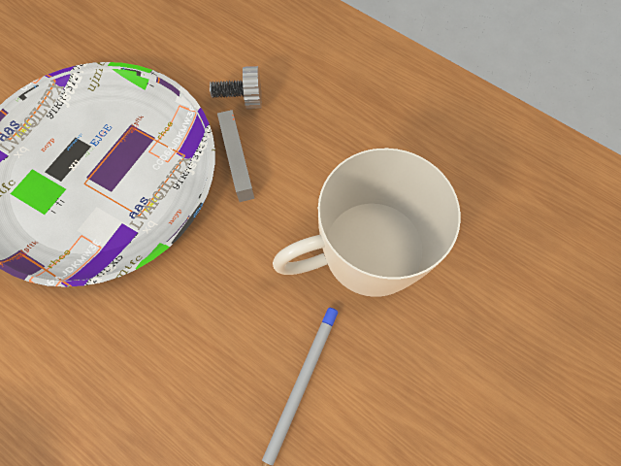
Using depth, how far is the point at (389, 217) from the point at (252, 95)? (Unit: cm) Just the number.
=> 17
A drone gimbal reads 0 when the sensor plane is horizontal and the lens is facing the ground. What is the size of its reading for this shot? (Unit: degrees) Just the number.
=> 21
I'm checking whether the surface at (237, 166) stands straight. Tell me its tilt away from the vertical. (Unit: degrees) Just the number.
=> 90
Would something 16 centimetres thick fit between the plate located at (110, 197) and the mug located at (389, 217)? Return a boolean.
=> False
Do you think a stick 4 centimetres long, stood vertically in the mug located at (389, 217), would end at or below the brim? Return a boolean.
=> True
